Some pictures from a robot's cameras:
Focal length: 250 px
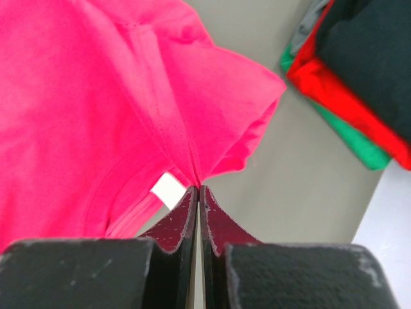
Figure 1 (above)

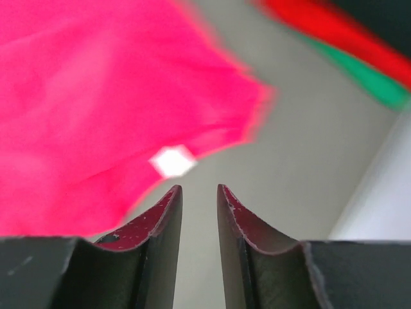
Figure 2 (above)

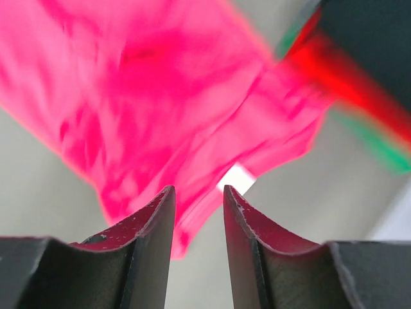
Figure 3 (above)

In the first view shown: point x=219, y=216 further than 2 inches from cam Yep.
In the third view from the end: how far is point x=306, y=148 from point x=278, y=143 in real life 1.7 inches.
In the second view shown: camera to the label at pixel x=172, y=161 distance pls 11.5 inches.
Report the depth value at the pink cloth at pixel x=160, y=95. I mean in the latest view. 10.3 inches.
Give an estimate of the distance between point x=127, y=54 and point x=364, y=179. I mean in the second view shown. 12.8 inches.
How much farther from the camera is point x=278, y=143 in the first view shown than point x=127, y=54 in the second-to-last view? 2.0 inches.
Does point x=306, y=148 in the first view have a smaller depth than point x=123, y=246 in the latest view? Nope.
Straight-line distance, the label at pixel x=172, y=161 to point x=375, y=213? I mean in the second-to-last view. 10.8 inches.
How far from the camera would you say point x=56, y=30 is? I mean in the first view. 8.7 inches.
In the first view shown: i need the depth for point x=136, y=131 9.8 inches.
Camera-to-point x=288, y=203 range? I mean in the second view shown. 12.5 inches.
